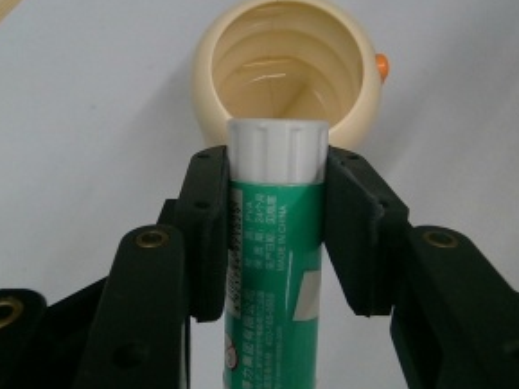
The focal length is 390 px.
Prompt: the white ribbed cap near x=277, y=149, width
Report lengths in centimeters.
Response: Edge to edge, the white ribbed cap near x=277, y=149 spans 1.5 centimeters.

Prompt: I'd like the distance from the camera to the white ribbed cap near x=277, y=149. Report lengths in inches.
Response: The z-distance from the camera to the white ribbed cap near x=277, y=149 is 3.6 inches.

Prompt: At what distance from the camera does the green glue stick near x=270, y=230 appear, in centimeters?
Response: The green glue stick near x=270, y=230 has a depth from the camera of 9.1 centimeters.

